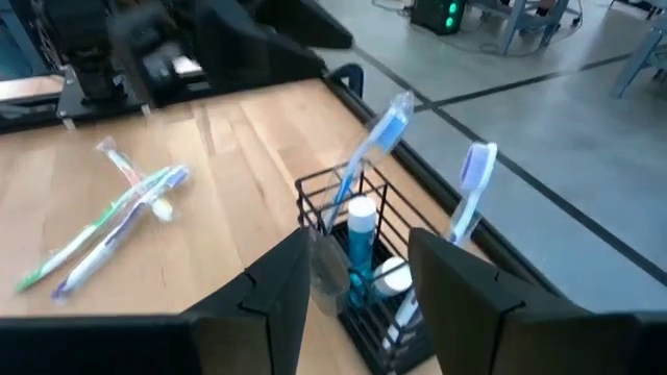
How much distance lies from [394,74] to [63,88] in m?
2.33

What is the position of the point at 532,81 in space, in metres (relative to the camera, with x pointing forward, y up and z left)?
(2.582, 0.791, -1.541)

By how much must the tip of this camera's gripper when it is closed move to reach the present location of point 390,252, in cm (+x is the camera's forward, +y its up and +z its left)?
(24.0, -5.2, -5.0)

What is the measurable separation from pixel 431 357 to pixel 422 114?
205.1 cm

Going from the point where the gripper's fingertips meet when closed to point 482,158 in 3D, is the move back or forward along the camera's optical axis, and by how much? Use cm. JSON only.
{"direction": "forward", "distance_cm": 10.5}

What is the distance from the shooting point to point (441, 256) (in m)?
0.08

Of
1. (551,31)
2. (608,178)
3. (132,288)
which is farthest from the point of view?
(551,31)

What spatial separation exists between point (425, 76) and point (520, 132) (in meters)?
0.84

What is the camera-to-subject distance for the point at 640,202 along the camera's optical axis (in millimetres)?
1643

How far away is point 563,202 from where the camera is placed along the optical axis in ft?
5.33

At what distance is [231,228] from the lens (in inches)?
14.89

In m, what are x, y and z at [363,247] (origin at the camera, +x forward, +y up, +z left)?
(0.286, -0.053, -0.026)

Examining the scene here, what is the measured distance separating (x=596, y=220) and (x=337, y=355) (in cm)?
175.9

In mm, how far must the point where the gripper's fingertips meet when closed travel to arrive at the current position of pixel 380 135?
130

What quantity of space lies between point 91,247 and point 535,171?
1.97m

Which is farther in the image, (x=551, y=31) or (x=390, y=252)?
(x=551, y=31)

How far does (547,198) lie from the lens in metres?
1.65

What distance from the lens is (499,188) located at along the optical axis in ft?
5.55

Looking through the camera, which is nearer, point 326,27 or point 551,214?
point 326,27

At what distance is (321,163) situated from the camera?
1.530 feet

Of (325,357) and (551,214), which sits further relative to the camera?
(551,214)

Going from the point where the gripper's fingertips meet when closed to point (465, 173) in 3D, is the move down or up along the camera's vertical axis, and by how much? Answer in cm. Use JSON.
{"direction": "up", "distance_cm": 2.6}

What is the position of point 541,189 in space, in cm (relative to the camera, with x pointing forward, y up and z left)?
(169.5, -2.3, -105.8)

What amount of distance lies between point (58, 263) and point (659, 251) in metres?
2.00

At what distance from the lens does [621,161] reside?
1874 millimetres

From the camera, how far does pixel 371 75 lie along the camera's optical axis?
2550 mm

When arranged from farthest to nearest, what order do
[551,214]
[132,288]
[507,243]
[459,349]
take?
[551,214] → [507,243] → [132,288] → [459,349]
